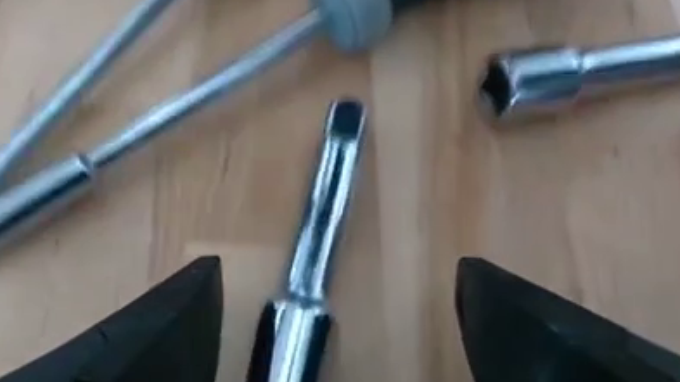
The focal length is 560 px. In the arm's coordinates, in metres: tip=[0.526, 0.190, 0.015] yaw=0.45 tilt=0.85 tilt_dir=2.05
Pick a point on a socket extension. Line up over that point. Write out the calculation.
Socket extension: at (308, 263)
Where the gripper would land: (340, 294)
Gap right in the image: about -0.006 m
Gap up in the image: about 0.003 m
Image right, in the arm's axes = (cos(yaw), sin(yaw)) = (cos(0.45), sin(0.45)) = (0.900, 0.435)
Image up, in the arm's axes = (-sin(yaw), cos(yaw)) = (-0.435, 0.900)
Move = gap right * image right + gap up * image up = -0.006 * (0.900, 0.435) + 0.003 * (-0.435, 0.900) = (-0.007, 0.000) m
Target = tip + move = (0.526, 0.190) + (-0.007, 0.000) = (0.519, 0.190) m
Distance to move = sqrt((-0.007)^2 + 0.000^2) = 0.007 m
Lined up to begin with (within 0.02 m)? 0.007 < 0.02, so yes
